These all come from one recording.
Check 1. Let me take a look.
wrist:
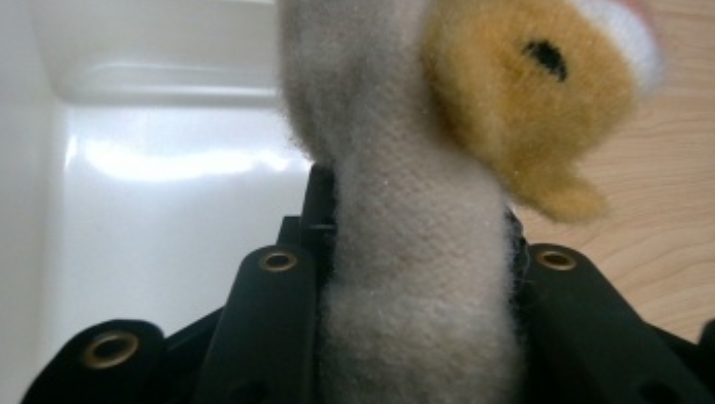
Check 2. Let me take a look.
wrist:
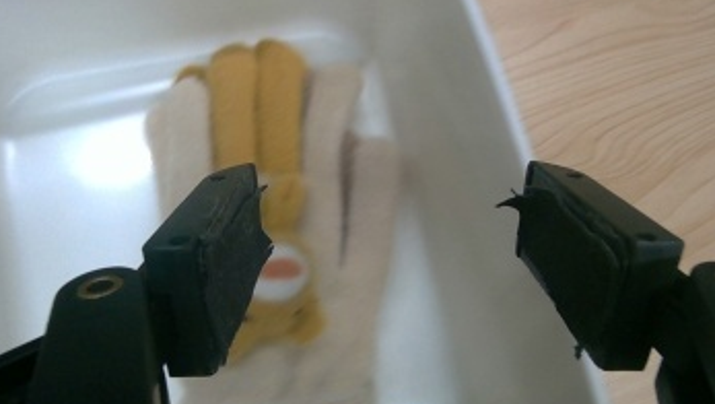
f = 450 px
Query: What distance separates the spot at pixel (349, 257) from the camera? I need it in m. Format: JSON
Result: {"result_m": 0.192}
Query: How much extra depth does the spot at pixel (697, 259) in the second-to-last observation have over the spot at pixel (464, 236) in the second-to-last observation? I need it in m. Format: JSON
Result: {"result_m": 0.267}
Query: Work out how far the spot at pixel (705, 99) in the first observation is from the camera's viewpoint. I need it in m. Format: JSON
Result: {"result_m": 0.399}
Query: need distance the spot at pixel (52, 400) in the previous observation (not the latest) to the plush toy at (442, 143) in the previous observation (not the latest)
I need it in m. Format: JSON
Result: {"result_m": 0.063}
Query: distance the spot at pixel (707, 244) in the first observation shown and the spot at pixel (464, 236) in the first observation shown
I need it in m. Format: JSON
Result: {"result_m": 0.379}
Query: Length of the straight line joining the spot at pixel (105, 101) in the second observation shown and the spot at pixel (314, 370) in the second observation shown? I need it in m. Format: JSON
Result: {"result_m": 0.157}
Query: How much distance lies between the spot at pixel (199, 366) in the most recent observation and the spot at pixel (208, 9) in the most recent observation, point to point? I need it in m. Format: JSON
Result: {"result_m": 0.184}
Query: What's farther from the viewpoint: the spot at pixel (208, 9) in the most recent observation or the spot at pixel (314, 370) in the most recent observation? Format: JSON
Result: {"result": "spot at pixel (208, 9) in the most recent observation"}
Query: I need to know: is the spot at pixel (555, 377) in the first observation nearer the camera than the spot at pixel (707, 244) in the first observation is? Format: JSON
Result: {"result": true}
